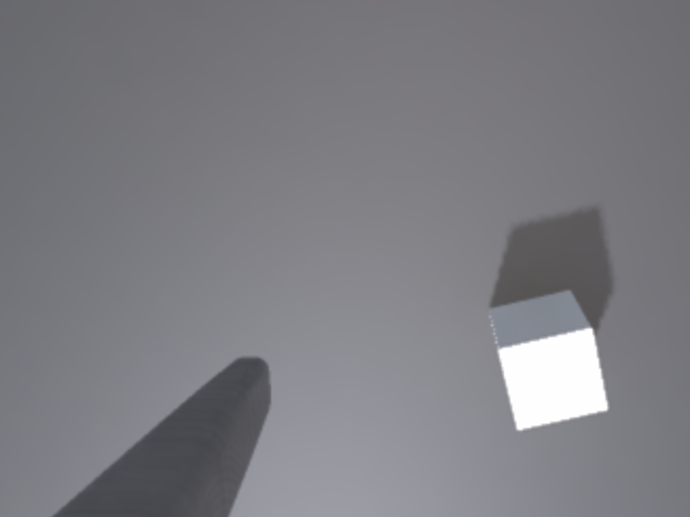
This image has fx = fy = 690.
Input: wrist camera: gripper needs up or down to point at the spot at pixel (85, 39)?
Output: up
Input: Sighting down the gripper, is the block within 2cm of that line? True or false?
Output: false
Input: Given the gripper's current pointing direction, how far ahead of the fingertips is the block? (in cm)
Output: approx. 6.2cm
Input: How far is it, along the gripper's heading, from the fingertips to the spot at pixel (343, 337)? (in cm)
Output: approx. 8.8cm
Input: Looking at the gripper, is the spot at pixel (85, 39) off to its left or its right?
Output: left
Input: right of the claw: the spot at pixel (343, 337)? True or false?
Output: false
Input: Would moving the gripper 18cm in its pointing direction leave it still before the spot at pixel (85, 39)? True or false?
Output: false
